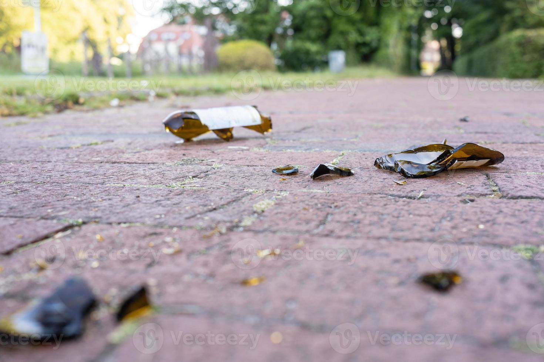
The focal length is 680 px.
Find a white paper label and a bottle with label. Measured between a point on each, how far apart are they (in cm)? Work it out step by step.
White paper label: pixel (228, 116), depth ≈ 75.6 cm
Bottle with label: pixel (216, 121), depth ≈ 75.0 cm
Offset in the image plane ≈ 1.4 cm
Depth offset = 75.6 - 75.0 = 0.6 cm
Distance = sqrt(offset in the image plane^2 + depth offset^2) = sqrt(1.4^2 + 0.6^2) = 1.5 cm
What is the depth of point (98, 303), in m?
0.42
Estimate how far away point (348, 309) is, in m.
0.41
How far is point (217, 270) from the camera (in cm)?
44.2
